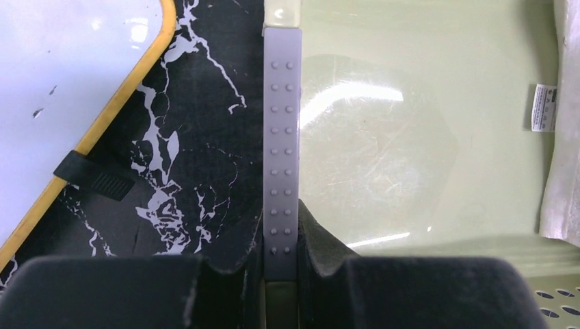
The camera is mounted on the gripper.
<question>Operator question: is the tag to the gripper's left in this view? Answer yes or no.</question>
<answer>no</answer>
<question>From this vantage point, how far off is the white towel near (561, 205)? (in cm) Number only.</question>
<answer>18.7</answer>
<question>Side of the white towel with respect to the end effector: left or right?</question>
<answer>right</answer>
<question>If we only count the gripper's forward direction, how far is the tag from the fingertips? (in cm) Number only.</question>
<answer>6.6</answer>
